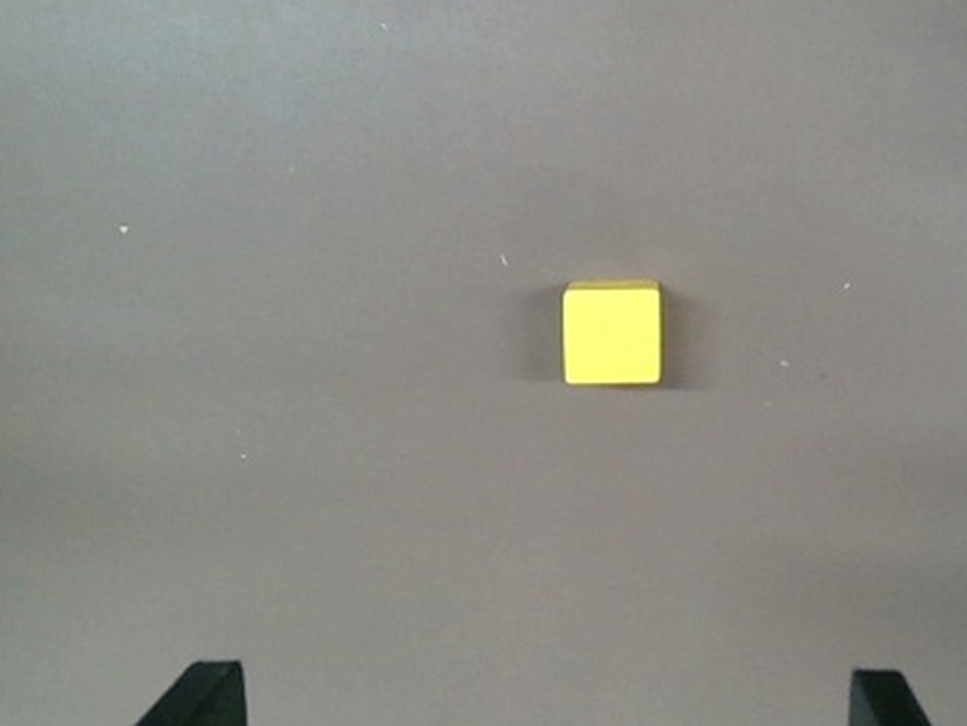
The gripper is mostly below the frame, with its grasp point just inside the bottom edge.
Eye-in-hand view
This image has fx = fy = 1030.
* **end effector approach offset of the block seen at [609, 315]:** 37cm
